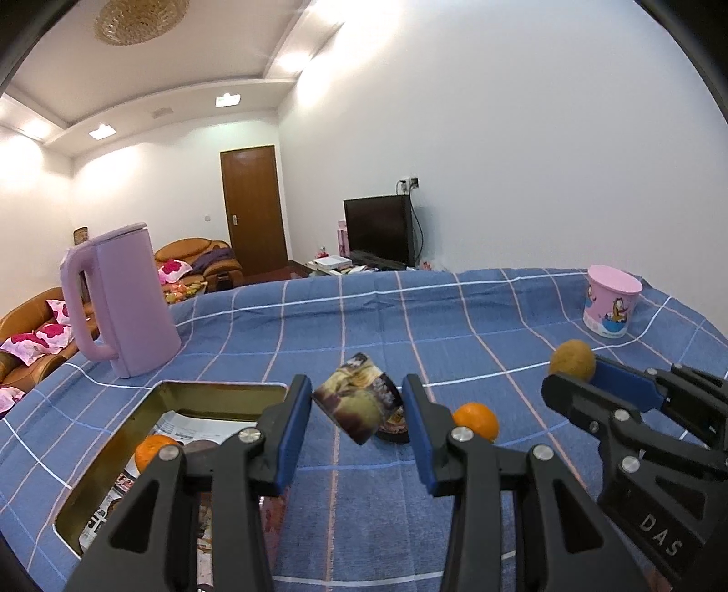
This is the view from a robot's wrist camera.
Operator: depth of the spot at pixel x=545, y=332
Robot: Approx. 0.33 metres
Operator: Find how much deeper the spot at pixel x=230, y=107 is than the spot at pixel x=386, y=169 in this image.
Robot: Approx. 1.23 metres
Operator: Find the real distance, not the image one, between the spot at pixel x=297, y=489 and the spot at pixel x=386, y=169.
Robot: Approx. 1.99 metres
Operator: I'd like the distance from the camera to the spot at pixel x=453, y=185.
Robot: Approx. 1.32 metres
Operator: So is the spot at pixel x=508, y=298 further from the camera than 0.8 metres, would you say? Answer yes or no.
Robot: No
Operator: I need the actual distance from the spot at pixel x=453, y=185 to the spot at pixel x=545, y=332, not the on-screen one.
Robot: Approx. 1.25 metres
